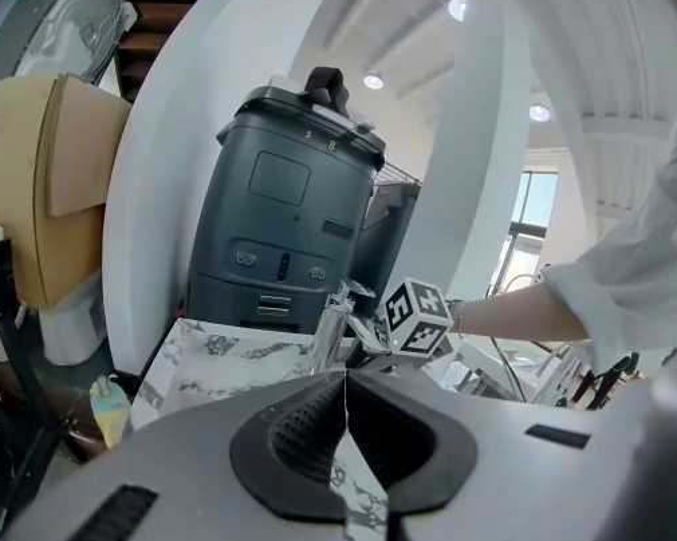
The surface at x=262, y=288 lies at a distance from the surface at x=185, y=134 of about 54.4 cm.
The surface at x=259, y=371 sits 27.3 cm from the camera.
The distance between the lens and the surface at x=330, y=301 is 27.7 cm.
The distance from the camera to the surface at x=300, y=228 is 59.2 cm.
